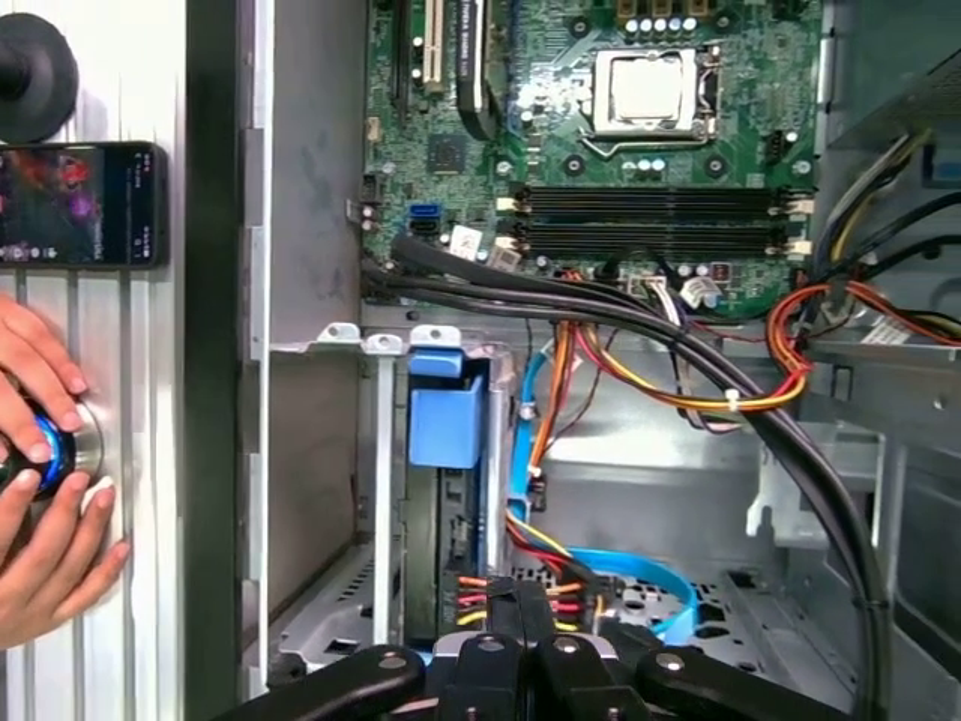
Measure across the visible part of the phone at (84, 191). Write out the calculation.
Physical size ~ 8.1 cm
Endpoints: (84, 143), (84, 269)
Size in pixels = 269 - 143 = 126 px
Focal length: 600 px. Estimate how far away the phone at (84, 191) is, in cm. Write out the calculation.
Distance from the camera = focal length * physical size / size in pixels = 600 * 8.1 / 126 = 38.6 cm
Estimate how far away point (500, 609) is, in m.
0.142
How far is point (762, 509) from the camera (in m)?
0.286
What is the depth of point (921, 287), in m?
0.318
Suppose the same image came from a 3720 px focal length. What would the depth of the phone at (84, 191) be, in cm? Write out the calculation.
Distance from the camera = focal length * physical size / size in pixels = 3720 * 8.1 / 126 = 239.1 cm
